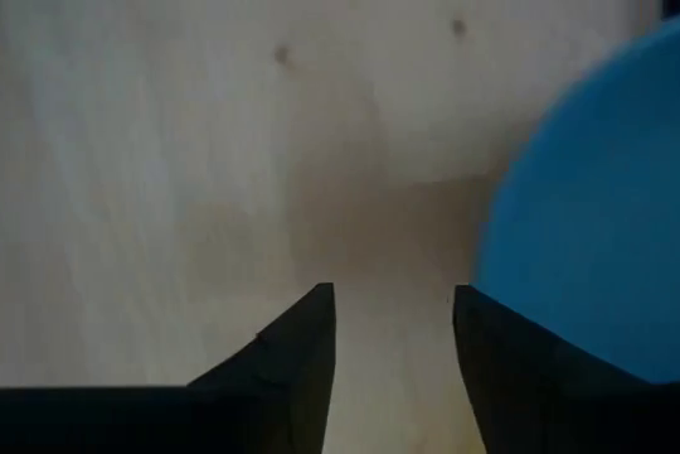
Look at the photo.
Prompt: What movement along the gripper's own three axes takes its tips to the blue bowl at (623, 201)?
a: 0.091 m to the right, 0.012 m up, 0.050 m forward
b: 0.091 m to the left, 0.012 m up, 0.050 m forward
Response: a

